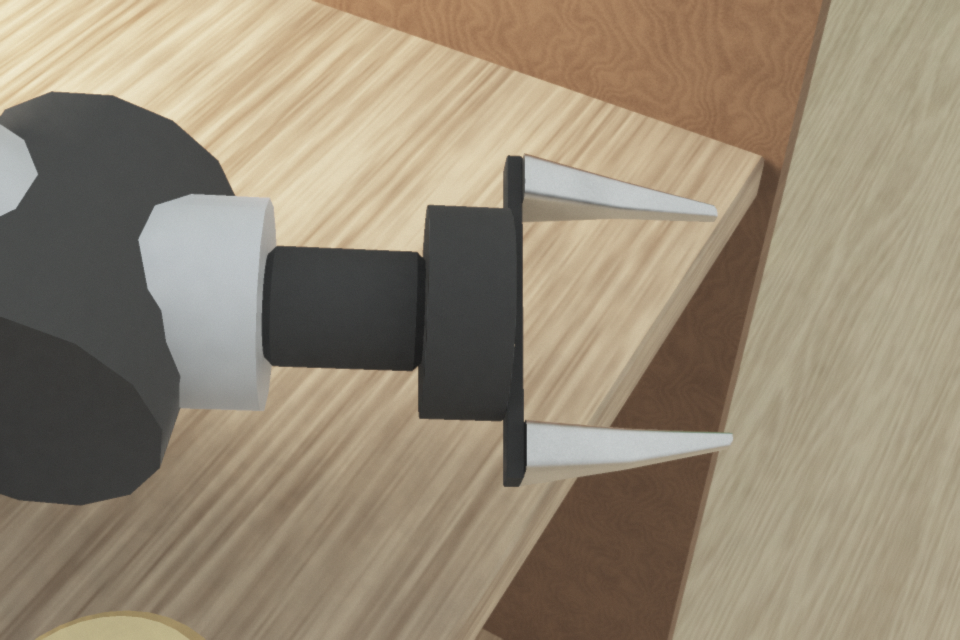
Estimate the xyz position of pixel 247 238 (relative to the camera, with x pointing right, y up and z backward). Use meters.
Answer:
(-0.077, 0.027, -0.411)

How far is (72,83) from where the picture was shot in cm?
71.0

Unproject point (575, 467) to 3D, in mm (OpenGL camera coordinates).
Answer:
(33, -50, -423)

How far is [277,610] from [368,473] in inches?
2.85

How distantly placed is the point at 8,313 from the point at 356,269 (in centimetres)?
11.6

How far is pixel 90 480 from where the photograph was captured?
1.387ft

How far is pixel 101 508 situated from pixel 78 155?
0.168 meters

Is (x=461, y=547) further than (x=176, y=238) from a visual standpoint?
Yes

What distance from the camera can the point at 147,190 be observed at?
41.8cm

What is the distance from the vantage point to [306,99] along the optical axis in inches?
27.63

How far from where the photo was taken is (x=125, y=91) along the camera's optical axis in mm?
706

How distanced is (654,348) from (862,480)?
823mm

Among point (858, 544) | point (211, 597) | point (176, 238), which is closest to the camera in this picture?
point (176, 238)

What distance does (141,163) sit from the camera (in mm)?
423

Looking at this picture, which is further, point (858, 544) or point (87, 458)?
point (858, 544)

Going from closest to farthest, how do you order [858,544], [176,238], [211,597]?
[176,238]
[211,597]
[858,544]

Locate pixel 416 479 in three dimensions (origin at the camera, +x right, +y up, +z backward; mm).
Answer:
(-27, -67, -525)

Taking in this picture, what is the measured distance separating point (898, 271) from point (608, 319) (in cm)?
107.6

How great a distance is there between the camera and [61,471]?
42.0cm

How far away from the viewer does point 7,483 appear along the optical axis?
0.429 m

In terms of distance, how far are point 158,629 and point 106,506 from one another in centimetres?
17.2

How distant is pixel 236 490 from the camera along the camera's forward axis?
520 mm

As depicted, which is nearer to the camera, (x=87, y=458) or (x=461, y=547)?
(x=87, y=458)
